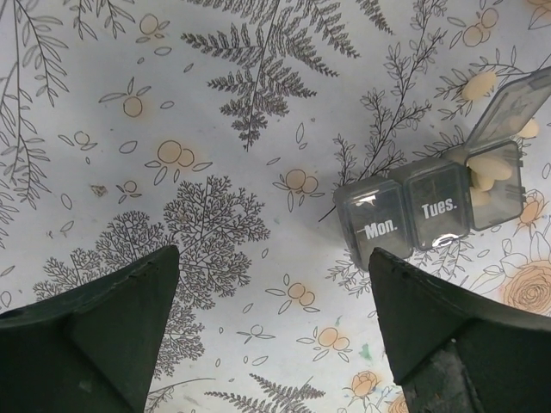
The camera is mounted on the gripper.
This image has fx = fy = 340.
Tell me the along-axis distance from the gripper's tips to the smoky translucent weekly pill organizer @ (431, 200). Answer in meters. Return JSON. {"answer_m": 0.019}
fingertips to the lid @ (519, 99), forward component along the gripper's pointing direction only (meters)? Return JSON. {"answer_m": 0.029}
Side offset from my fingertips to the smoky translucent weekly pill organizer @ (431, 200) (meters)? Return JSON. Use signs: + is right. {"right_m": 0.072}
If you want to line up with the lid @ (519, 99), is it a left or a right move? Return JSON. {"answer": "right"}
